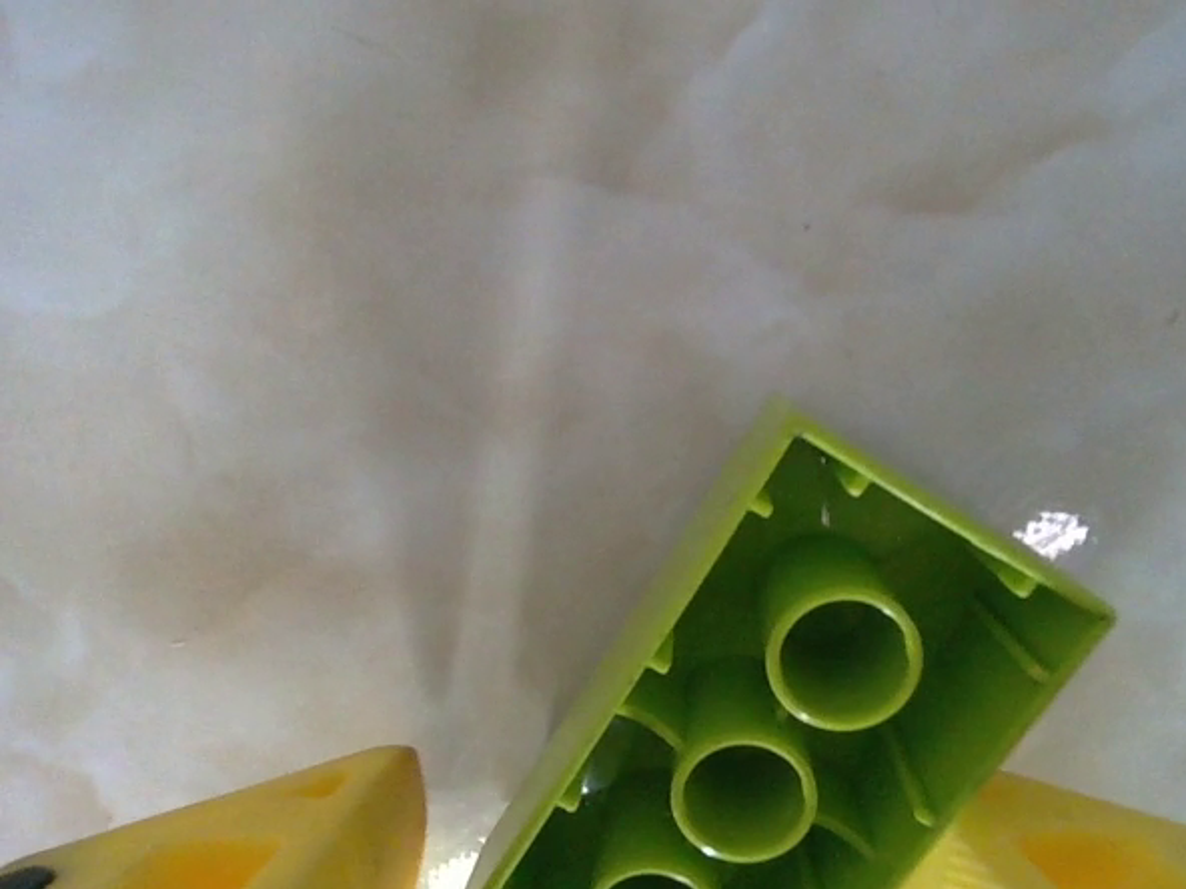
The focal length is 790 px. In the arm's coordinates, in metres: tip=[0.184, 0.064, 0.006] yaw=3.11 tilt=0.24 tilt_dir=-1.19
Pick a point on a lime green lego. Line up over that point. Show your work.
Lime green lego: pixel (842, 661)
Spot straight below the gripper: (646, 786)
Offset right in the image: about 0.020 m
Offset up in the image: about 0.021 m
Image right, in the arm's axes = (cos(yaw), sin(yaw)) = (cos(3.11), sin(3.11)) = (-1.000, 0.032)
Image up, in the arm's axes = (-sin(yaw), cos(yaw)) = (-0.032, -1.000)
Move = offset right * image right + offset up * image up = 0.020 * (-1.000, 0.032) + 0.021 * (-0.032, -1.000) = (-0.021, -0.020) m
New position = tip + move = (0.184, 0.064) + (-0.021, -0.020) = (0.163, 0.044) m
Length of the move = sqrt((-0.021)^2 + (-0.020)^2) = 0.029 m
Lined up to begin with (within 0.02 m)? 0.029 >= 0.02, so no
